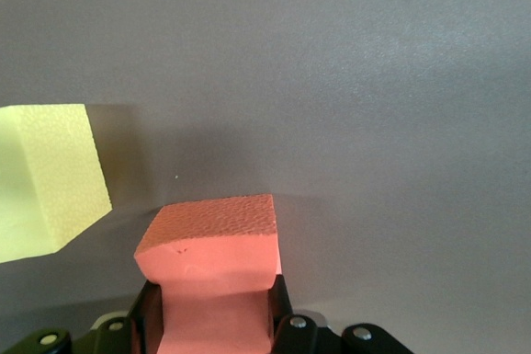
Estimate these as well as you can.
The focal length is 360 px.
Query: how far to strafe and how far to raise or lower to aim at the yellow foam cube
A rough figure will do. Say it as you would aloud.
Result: left: seventy-two millimetres, up: fifty-three millimetres
